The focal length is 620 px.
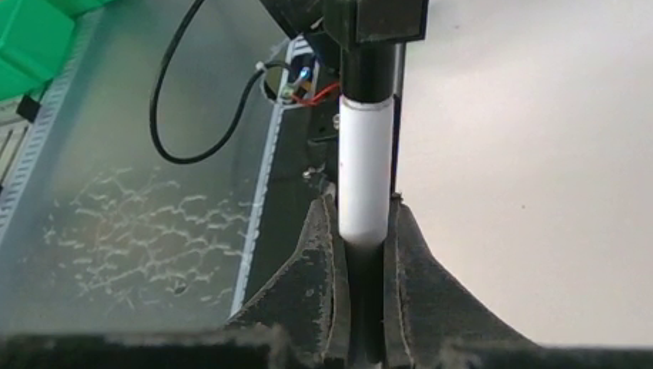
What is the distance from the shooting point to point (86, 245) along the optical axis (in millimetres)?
634

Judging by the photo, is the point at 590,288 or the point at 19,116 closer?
the point at 590,288

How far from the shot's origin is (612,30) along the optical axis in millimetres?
469

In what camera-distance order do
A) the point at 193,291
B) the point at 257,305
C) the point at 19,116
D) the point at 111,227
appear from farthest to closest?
1. the point at 19,116
2. the point at 111,227
3. the point at 193,291
4. the point at 257,305

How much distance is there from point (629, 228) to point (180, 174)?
0.416 meters

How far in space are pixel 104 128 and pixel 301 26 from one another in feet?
1.098

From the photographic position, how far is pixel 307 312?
0.281 ft

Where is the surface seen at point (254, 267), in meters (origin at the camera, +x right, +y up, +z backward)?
(-0.059, -0.068, -0.519)

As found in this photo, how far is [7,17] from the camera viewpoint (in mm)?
844

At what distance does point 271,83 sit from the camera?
24.61 inches

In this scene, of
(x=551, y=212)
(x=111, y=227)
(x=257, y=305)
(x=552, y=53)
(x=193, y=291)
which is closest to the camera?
(x=257, y=305)

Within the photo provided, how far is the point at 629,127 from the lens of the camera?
423mm

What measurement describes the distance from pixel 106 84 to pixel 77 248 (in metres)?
0.233

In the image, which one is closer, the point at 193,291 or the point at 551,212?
the point at 551,212

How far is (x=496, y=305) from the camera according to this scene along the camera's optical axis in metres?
0.409

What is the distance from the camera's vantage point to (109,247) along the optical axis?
24.30 inches

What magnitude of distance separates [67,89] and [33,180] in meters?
0.138

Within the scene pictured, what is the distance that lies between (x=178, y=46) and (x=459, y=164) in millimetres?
414

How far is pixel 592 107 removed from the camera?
0.445 meters

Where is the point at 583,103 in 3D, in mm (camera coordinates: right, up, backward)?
(196, 62, -450)

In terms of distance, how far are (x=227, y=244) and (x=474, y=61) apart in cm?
26.6

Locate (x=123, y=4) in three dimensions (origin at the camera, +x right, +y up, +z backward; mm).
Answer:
(-280, 250, -860)

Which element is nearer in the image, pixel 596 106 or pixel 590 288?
pixel 590 288
